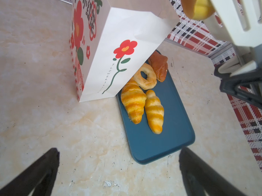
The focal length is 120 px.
is the blue tray @ 169,141 more right than the gripper fingers
True or false?

true

Does the extended centerline of the gripper come within 2 centimetres of the white paper bag @ 119,51? True or false?

false

How far must you still advance to be level with the blue tray @ 169,141 (centimeters)?

Roughly 21.8 centimetres.

